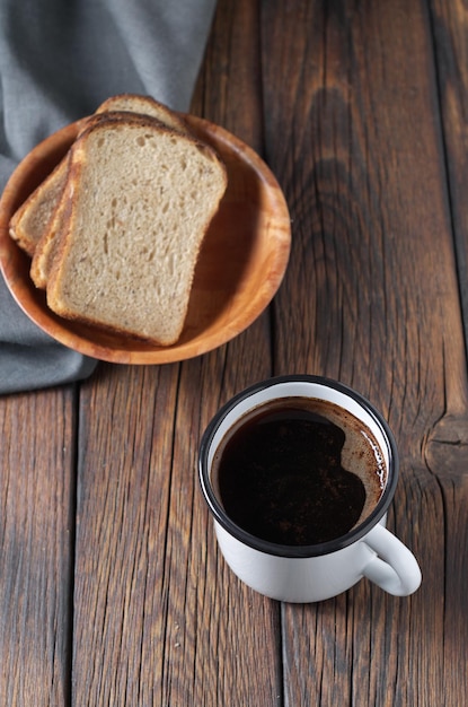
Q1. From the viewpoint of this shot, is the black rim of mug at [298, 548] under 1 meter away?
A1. Yes.

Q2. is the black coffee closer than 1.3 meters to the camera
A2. Yes.

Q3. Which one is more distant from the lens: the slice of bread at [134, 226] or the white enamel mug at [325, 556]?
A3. The slice of bread.

